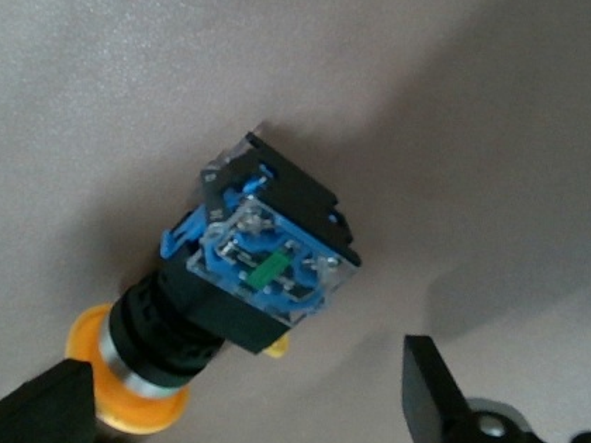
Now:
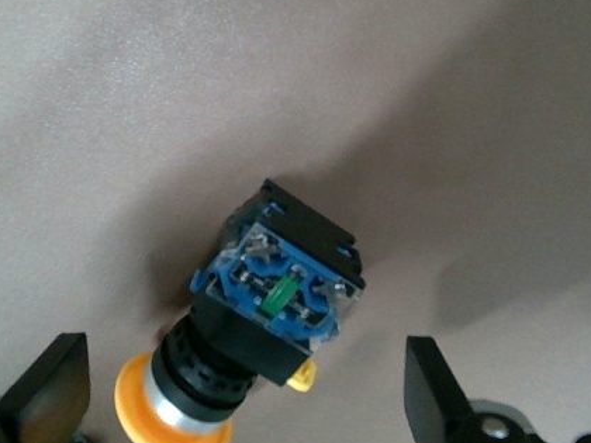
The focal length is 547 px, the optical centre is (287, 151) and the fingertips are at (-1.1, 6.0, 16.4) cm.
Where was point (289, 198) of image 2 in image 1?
[276, 158]
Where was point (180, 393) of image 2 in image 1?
[139, 355]
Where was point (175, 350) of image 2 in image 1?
[139, 315]
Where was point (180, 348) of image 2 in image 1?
[146, 313]
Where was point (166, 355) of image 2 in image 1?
[128, 317]
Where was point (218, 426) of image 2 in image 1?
[175, 392]
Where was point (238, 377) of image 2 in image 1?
[204, 343]
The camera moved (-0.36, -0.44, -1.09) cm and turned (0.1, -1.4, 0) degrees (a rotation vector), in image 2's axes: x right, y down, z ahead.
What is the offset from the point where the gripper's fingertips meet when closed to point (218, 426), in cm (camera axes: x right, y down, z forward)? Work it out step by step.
Same point in image 1: (175, 392)
Lens distortion: too large to triangulate
Depth ≈ 15.5 cm
Right of the camera = (x - centre x) × depth / focal length = (218 - 287) × 15.5 / 547 = -2.0 cm
Down from the camera = (y - centre y) × depth / focal length = (426 - 151) × 15.5 / 547 = 7.8 cm
From the fingertips = (right, down, depth) - fingertips = (-2.0, 7.8, 15.5) - (-1.1, 6.0, 16.4) = (-0.9, 1.8, -0.9) cm
If I closed now, would that point be between the fingertips? maybe
